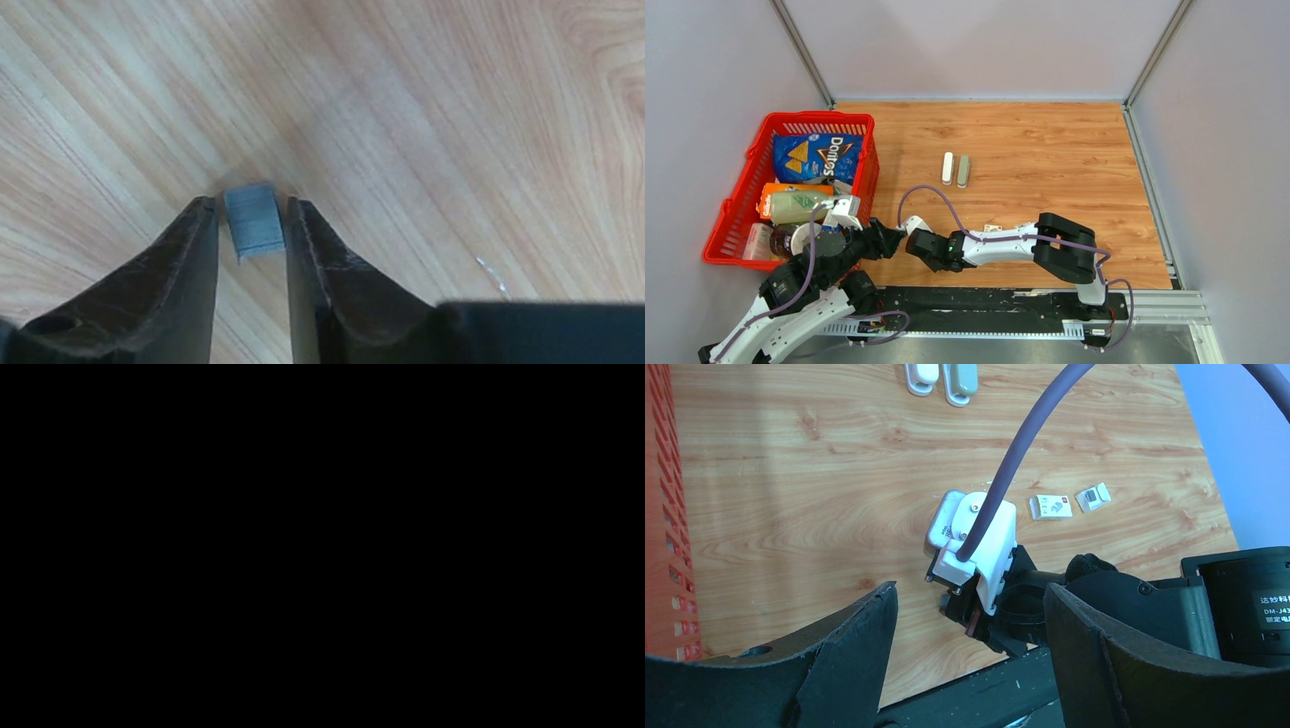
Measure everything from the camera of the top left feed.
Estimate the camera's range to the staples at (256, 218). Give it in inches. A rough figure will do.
It's 6 in away.
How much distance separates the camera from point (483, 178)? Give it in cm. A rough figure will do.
Looks like 16 cm.
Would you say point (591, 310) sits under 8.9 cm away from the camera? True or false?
true
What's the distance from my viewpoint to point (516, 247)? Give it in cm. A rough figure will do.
It's 16 cm away.
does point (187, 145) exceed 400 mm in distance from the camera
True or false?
false
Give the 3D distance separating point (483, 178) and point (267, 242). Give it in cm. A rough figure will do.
I get 6 cm.
